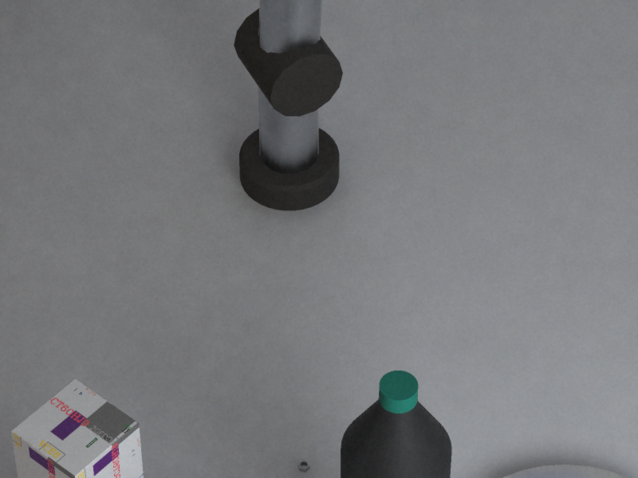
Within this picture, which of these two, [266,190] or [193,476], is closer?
[193,476]

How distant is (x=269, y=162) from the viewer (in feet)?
8.001

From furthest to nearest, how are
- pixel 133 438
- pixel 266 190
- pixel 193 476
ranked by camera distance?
pixel 266 190
pixel 193 476
pixel 133 438

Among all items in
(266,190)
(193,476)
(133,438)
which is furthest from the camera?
(266,190)

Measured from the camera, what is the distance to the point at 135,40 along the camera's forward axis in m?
2.626

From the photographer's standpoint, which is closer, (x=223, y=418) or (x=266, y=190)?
(x=223, y=418)

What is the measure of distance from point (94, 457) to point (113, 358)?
1.137 feet

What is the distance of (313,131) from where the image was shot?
2.417 meters

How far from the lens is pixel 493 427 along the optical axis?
2267mm

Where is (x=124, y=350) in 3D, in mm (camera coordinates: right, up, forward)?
(-183, -105, 2330)

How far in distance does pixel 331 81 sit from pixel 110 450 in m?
0.515

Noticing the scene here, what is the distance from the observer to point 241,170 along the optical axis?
2457mm

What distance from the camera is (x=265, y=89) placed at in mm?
2336

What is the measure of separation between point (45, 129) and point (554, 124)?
523 mm

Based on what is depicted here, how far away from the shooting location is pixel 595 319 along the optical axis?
2.357 metres

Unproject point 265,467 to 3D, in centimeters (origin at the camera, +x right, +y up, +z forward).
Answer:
(-4.8, -20.7, 223.5)

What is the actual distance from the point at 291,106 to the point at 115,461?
0.481 meters

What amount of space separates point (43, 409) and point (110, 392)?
0.280 meters

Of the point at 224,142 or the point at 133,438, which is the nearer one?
the point at 133,438

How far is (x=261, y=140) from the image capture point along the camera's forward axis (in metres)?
2.435

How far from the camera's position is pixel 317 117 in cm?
241.3

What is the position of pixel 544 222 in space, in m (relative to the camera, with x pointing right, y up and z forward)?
(0.223, 0.016, 2.443)

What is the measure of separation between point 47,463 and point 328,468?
33.5 centimetres
